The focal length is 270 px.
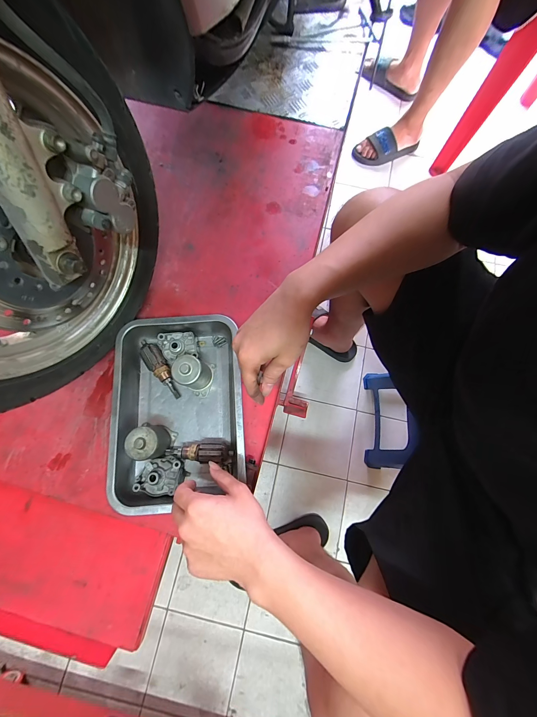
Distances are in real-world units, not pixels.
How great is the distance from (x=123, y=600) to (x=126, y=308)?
0.47m

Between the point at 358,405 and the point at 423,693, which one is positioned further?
the point at 358,405

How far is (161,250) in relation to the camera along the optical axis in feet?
1.81

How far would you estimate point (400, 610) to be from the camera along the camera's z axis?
25.9 cm

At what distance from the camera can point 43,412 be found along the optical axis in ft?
1.58

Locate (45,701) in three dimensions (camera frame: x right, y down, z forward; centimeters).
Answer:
(-47.9, 73.6, 58.9)

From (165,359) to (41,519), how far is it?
324mm

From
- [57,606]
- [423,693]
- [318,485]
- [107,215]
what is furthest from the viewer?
[318,485]

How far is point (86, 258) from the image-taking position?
353 millimetres

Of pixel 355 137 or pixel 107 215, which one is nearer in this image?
pixel 107 215

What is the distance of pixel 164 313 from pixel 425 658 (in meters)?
0.56

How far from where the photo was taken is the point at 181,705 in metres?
0.65

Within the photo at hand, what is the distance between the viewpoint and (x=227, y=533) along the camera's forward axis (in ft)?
0.94

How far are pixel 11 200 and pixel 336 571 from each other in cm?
64.7

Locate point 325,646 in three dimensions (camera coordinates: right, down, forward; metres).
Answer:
(0.050, 0.250, 0.238)

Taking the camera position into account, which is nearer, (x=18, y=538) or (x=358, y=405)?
(x=18, y=538)

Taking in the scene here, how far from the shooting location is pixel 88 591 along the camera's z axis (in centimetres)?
42.8

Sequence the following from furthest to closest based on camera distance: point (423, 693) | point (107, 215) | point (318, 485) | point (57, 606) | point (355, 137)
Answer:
point (355, 137)
point (318, 485)
point (57, 606)
point (107, 215)
point (423, 693)

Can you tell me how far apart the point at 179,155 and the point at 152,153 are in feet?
0.20

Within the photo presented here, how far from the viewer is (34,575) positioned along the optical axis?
434 mm

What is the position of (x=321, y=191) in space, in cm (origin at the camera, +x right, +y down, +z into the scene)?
(11.4, -35.6, 58.8)

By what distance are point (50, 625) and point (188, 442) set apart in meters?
0.33

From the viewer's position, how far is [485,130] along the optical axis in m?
1.14
